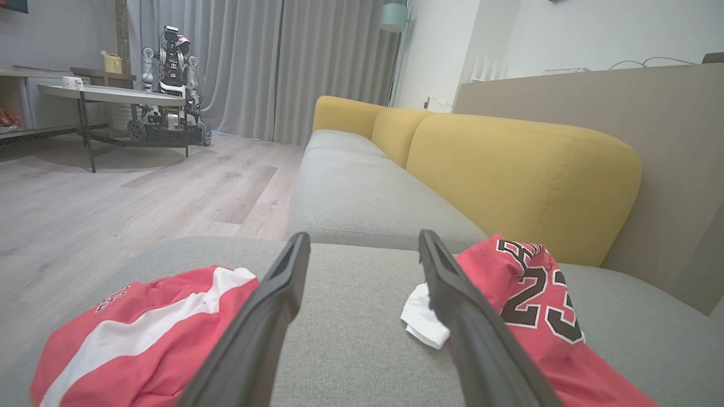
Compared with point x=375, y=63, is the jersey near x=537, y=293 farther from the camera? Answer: no
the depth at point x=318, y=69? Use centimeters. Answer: 345.4
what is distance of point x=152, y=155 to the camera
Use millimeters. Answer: 2140
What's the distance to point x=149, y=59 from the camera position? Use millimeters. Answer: 2230
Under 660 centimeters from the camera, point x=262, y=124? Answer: yes
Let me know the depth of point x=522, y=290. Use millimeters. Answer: 319
